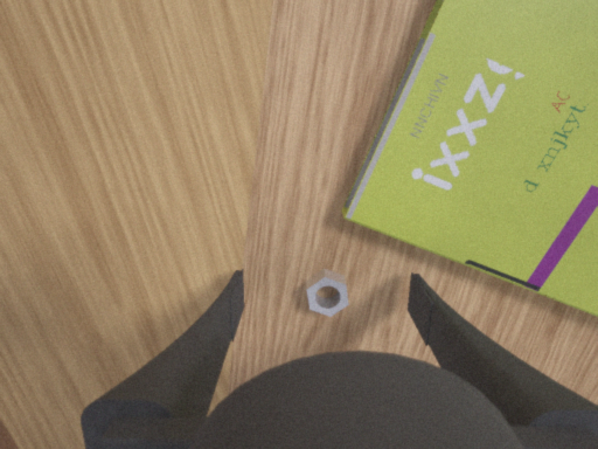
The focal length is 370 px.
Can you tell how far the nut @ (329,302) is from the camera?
15.8 centimetres.
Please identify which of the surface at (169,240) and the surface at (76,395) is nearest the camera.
The surface at (169,240).
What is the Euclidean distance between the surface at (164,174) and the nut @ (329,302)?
8.5 centimetres.
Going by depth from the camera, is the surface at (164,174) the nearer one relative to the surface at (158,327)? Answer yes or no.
Yes.
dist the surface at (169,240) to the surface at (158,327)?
4.4 centimetres.
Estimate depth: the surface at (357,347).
17.0 centimetres.
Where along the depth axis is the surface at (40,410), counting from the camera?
18.8 centimetres.
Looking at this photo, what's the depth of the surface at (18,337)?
17.4 centimetres.
